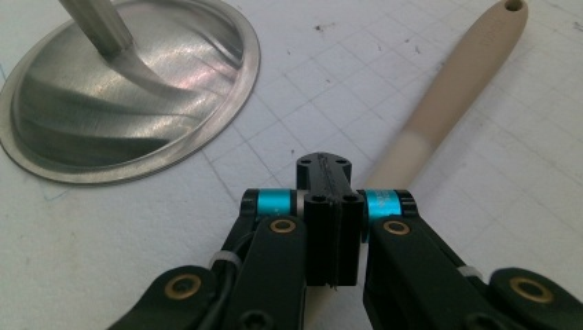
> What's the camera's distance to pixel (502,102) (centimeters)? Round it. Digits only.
14
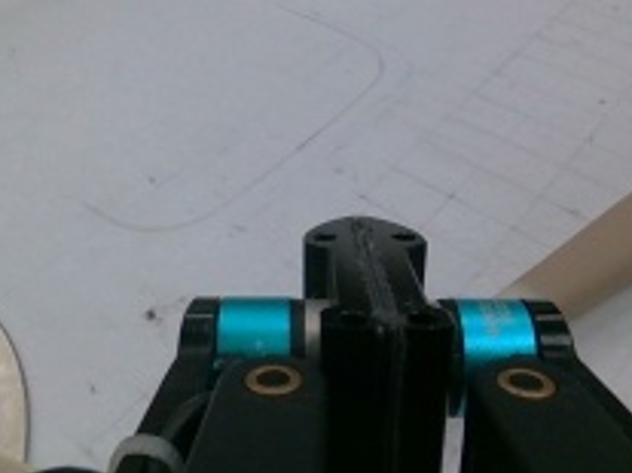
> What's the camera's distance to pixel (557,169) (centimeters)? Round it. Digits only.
24
